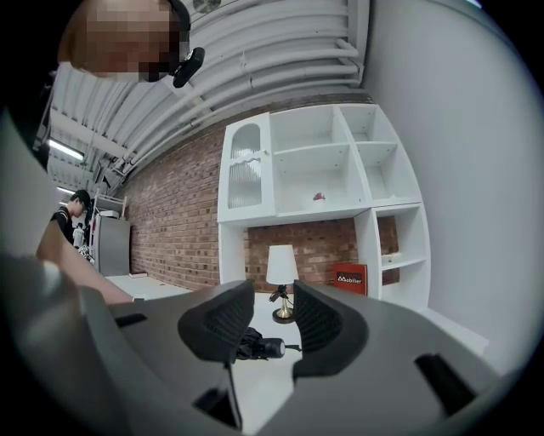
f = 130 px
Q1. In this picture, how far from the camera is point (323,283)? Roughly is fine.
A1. around 73 centimeters

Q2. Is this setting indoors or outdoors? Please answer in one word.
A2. Indoors

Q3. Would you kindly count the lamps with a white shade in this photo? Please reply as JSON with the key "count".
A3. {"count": 1}

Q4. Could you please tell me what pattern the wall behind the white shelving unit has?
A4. Reddish-brown brickwork

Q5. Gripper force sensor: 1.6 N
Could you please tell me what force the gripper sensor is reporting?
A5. 1.6 N

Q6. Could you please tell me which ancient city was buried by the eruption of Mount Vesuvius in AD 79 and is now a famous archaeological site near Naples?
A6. The city was Pompeii.

